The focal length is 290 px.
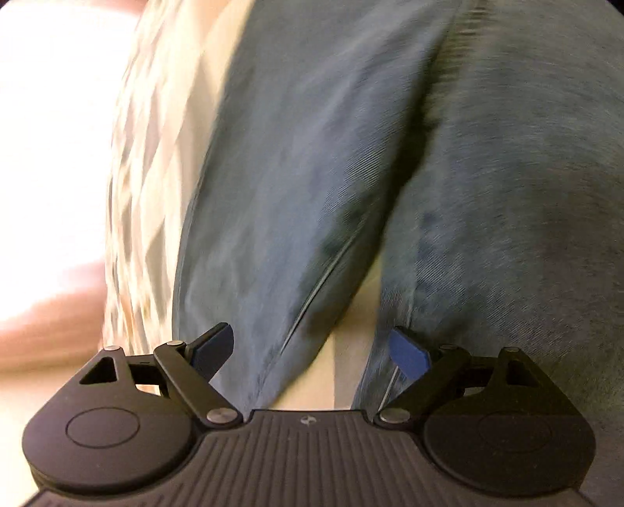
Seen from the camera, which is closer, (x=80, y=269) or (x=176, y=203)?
(x=176, y=203)

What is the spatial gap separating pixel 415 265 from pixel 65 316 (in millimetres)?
2021

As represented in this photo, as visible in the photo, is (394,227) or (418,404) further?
(394,227)

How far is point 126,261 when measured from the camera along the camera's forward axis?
0.670m

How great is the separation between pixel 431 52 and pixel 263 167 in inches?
5.77

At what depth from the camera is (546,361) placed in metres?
0.090

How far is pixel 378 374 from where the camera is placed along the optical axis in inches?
6.19

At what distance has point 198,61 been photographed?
0.257 m

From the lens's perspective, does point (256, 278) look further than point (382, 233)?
Yes

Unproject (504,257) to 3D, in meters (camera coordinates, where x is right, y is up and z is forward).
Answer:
(0.080, 0.004, 0.104)

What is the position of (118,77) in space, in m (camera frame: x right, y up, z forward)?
(-0.989, 0.967, 1.004)

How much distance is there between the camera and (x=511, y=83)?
86mm

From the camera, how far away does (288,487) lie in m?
0.040

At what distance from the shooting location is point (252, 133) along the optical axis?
218 mm

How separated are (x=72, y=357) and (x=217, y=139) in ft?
6.868

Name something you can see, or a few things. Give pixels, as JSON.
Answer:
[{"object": "jeans", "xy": [312, 156]}]

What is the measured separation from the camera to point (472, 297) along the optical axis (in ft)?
0.380

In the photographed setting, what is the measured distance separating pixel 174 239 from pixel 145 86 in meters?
0.445
